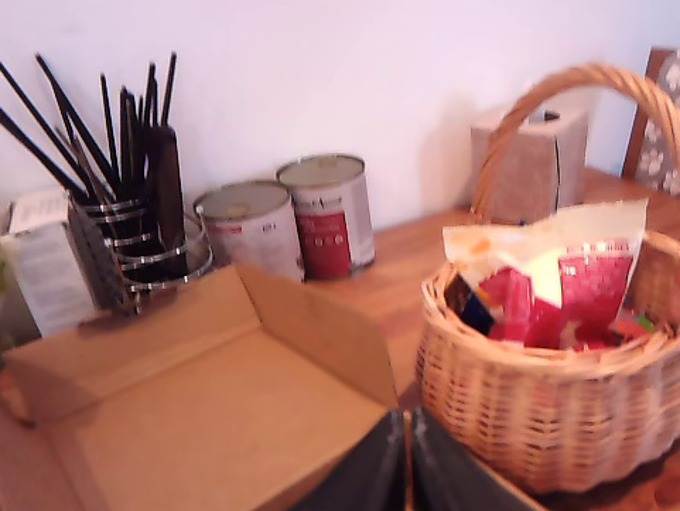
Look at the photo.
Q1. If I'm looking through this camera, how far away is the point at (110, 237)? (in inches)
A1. 23.8 inches

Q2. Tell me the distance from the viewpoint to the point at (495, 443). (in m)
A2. 0.391 meters

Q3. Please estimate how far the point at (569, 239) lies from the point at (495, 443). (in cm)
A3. 13.5 centimeters

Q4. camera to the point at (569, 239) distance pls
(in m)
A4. 0.385 meters

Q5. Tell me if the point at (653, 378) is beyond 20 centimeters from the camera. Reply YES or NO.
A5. YES

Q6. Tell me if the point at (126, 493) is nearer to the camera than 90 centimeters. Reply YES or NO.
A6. YES

